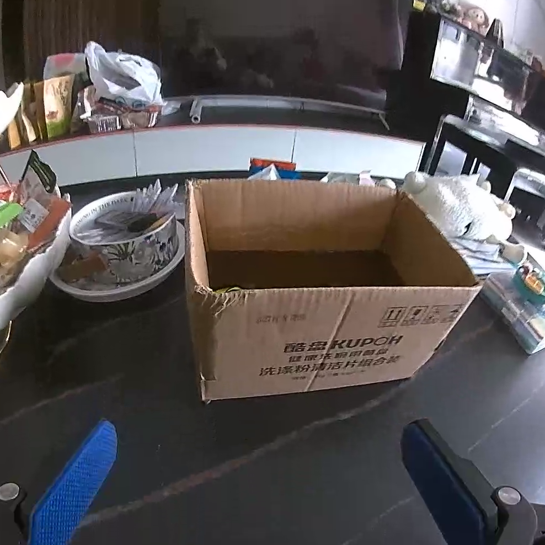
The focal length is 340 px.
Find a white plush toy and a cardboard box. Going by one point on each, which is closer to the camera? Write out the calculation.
White plush toy: pixel (460, 204), depth ≈ 48.5 cm
Cardboard box: pixel (343, 316), depth ≈ 23.9 cm
Compare the depths: 23.9 < 48.5
Answer: cardboard box
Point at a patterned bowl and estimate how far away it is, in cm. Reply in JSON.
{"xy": [135, 259], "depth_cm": 39.4}
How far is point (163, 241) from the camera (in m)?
0.411
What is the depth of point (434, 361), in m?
0.377
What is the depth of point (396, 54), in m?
1.232
